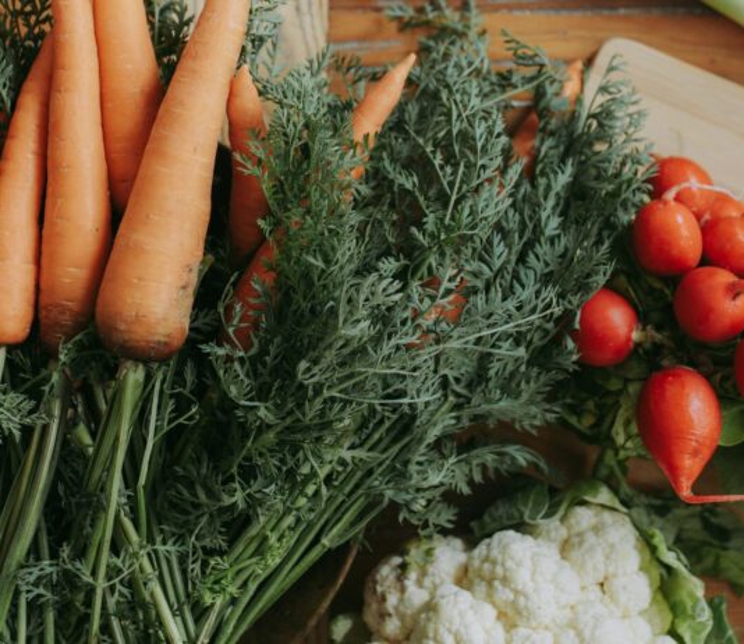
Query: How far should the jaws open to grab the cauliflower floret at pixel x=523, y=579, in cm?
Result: 5.5 cm
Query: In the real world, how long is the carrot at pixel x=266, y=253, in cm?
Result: 15.9 cm
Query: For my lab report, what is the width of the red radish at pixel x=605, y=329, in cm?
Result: 3.7 cm
